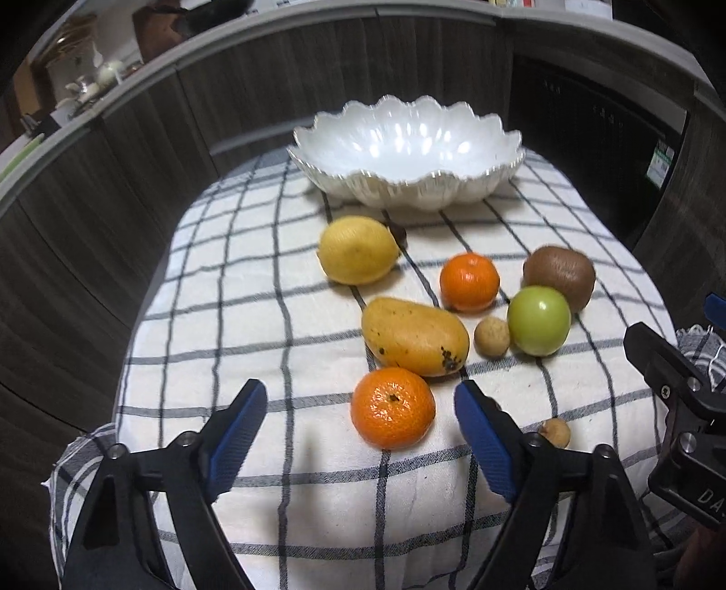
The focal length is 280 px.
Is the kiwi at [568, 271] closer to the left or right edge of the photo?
right
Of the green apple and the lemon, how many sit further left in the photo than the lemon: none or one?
none
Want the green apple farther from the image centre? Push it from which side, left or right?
left
